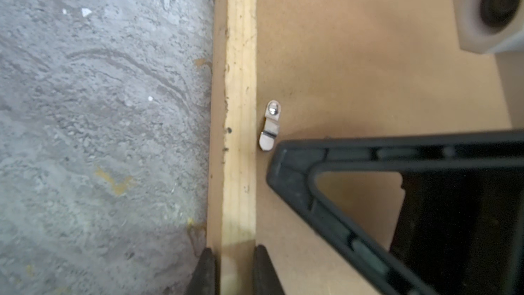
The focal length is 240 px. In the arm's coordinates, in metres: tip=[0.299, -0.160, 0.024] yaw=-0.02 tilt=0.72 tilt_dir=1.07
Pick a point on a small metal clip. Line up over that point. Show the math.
Small metal clip: at (269, 133)
Spot straight below the gripper: (231, 263)
Offset right in the picture: about 0.021 m
Offset up in the picture: about 0.049 m
Picture right, in the arm's axes = (cos(yaw), sin(yaw)) = (cos(-0.02), sin(-0.02)) = (1.000, -0.020)
Picture up, in the arm's axes = (-sin(yaw), cos(yaw)) = (0.020, 1.000)
Move = offset right * picture right + offset up * picture up = 0.021 * (1.000, -0.020) + 0.049 * (0.020, 1.000) = (0.022, 0.049) m
Goal = tip + move = (0.299, -0.160) + (0.022, 0.049) = (0.321, -0.111) m
Distance to move = sqrt(0.022^2 + 0.049^2) = 0.054 m
Lined up to begin with (within 0.02 m)? 0.054 >= 0.02, so no
